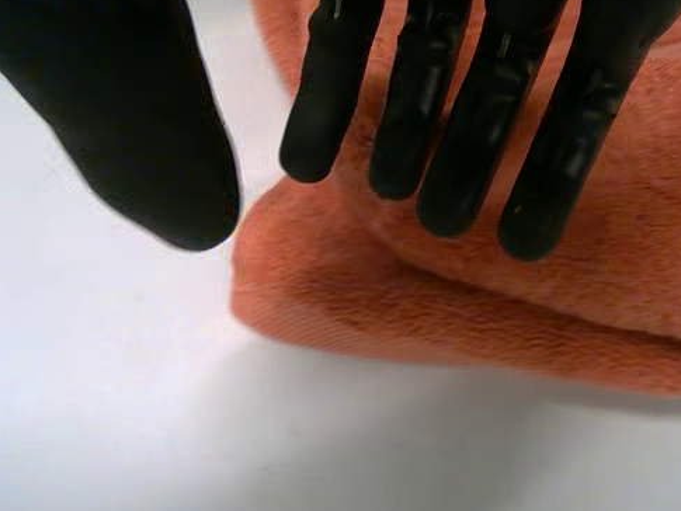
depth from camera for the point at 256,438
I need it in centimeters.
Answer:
16.3
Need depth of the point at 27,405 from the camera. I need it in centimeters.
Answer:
17.1
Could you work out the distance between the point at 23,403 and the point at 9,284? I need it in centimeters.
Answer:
4.3
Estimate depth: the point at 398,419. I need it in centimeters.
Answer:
16.7
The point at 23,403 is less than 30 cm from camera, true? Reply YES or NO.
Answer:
YES
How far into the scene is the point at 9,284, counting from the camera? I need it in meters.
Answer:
0.190
